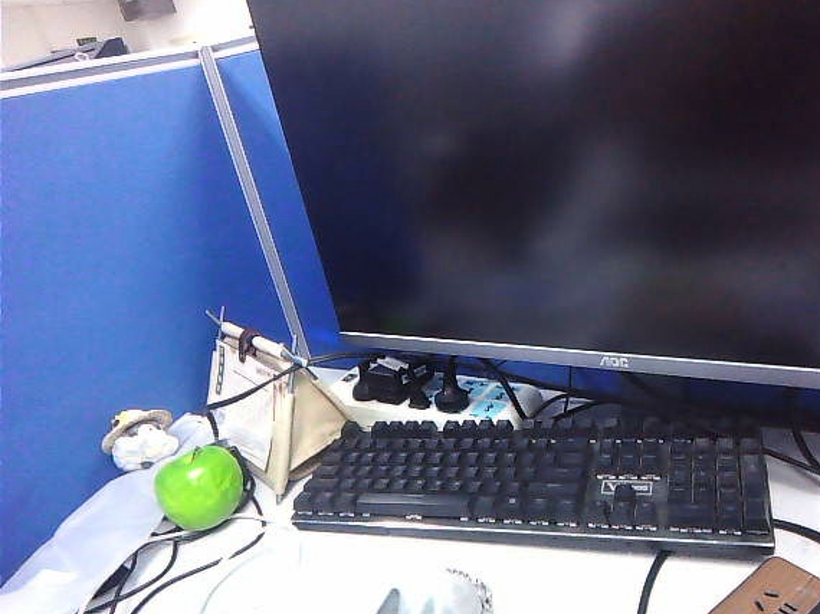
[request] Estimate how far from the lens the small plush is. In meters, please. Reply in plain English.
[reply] Approximately 0.708m.
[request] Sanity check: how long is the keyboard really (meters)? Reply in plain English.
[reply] Probably 0.423m.
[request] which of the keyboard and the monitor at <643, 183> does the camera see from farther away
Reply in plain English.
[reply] The keyboard, it's more distant.
